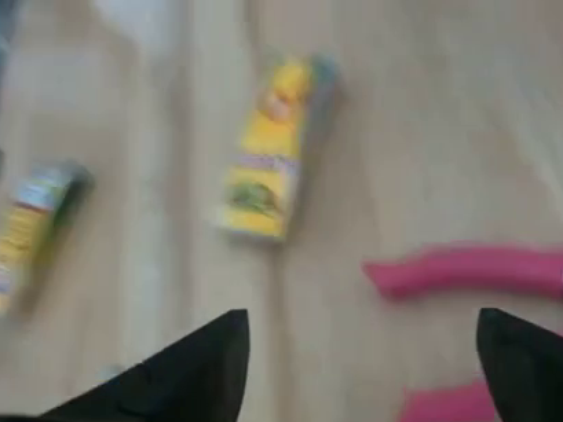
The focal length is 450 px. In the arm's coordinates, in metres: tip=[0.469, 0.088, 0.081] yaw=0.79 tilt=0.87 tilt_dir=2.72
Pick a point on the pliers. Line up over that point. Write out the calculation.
Pliers: at (525, 281)
Where the gripper would land: (419, 373)
Offset right in the image ≈ 0.041 m
Offset up in the image ≈ 0.027 m
Image right, in the arm's axes = (cos(yaw), sin(yaw)) = (cos(0.79), sin(0.79)) = (0.704, 0.710)
Image up, in the arm's axes = (-sin(yaw), cos(yaw)) = (-0.710, 0.704)
Move = offset right * image right + offset up * image up = 0.041 * (0.704, 0.710) + 0.027 * (-0.710, 0.704) = (0.010, 0.048) m
New position = tip + move = (0.469, 0.088) + (0.010, 0.048) = (0.479, 0.136) m
Distance to move = sqrt(0.010^2 + 0.048^2) = 0.049 m
Lined up before the move (within 0.02 m)? 0.049 >= 0.02, so no
